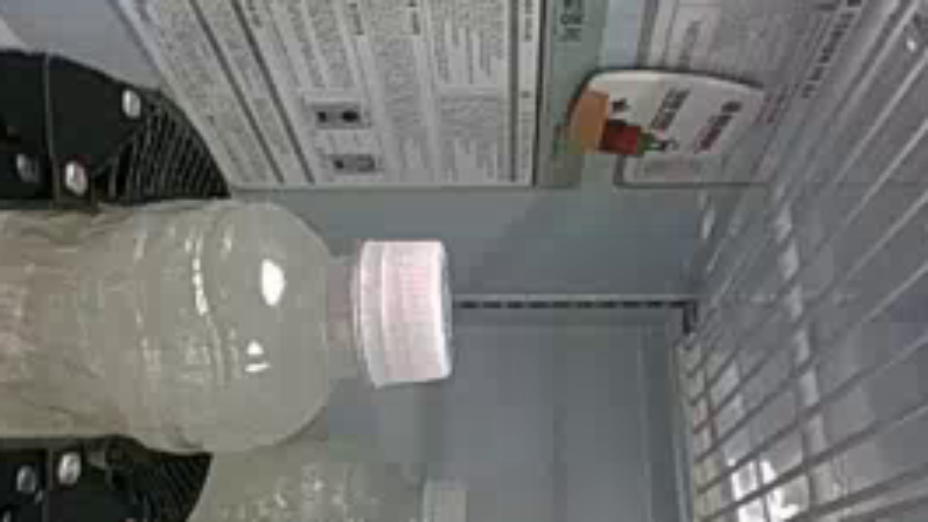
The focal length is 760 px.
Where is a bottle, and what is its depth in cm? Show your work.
Position in the image: (162, 324)
Endpoints: (141, 208), (141, 439)
Apparent span = 439 − 208 = 231 px
Real span ≈ 4.5 cm
Distance = focal length × real span / apparent span = 760 × 4.5 / 231 = 14.8 cm
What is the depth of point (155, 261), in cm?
14.1
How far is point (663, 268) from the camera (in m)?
0.42
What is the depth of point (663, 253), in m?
0.41
